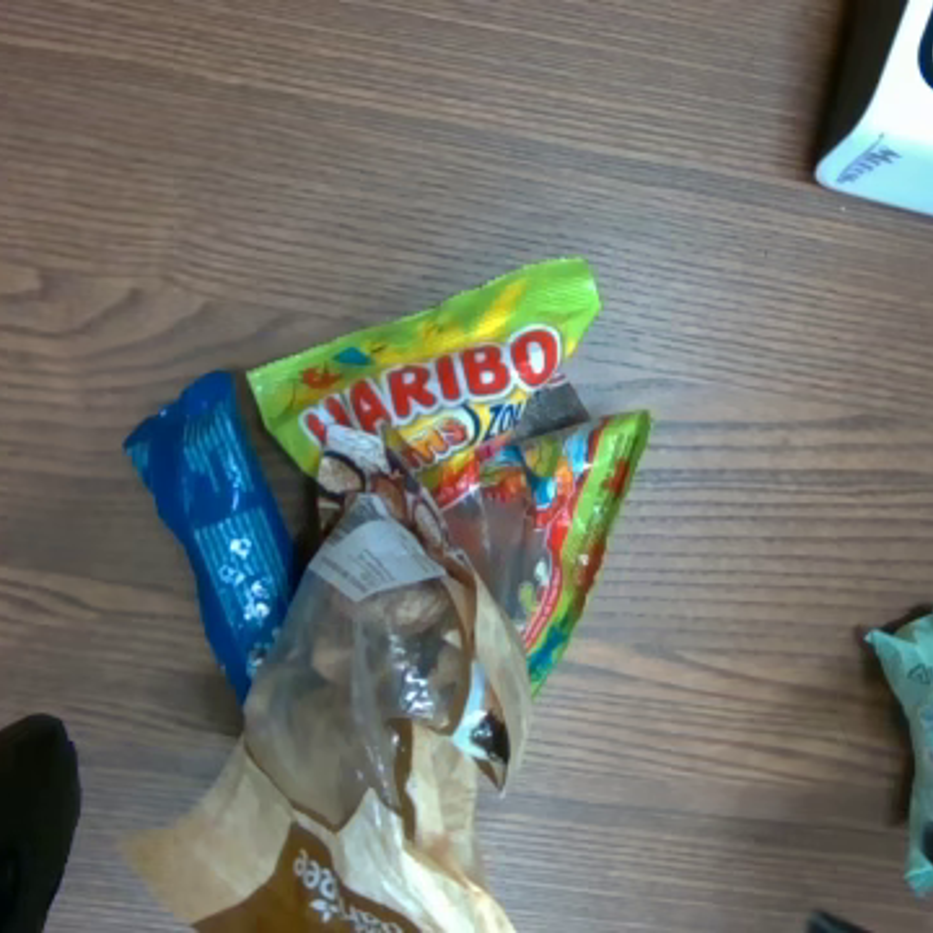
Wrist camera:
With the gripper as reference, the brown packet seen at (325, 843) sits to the left.
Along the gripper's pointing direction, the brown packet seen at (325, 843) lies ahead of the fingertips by 11.9 centimetres.
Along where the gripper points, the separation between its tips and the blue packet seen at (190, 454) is 20.3 centimetres.
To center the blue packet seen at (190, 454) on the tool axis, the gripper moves 11.4 centimetres left and 5.6 centimetres down.
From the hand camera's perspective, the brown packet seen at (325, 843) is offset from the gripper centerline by 15.6 centimetres down.
